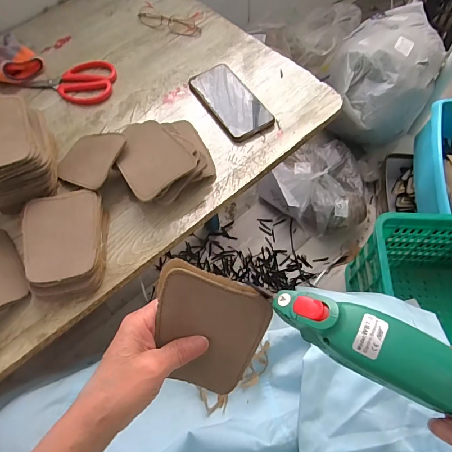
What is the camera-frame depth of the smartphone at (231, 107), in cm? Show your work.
Edges: (203, 71), (256, 135)
Real size parallel to the image plane ≈ 13.4 cm
Size in pixels = √((256 − 203)² + (135 − 71)²) = 83 px
Focal length ≈ 340 px
Distance = focal length × real size / size in pixels = 340 × 13.4 / 83 = 54.9 cm
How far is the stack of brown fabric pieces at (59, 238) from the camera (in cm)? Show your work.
Edges: (65, 192), (65, 296)
Real size parallel to the image plane ≈ 12.9 cm
Size in pixels = 296 − 192 = 104 px
Distance = focal length × real size / size in pixels = 340 × 12.9 / 104 = 42.2 cm
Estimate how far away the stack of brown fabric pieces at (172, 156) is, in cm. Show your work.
Edges: (115, 162), (213, 162)
Real size parallel to the image plane ≈ 13.5 cm
Size in pixels = 213 − 115 = 98 px
Distance = focal length × real size / size in pixels = 340 × 13.5 / 98 = 46.8 cm
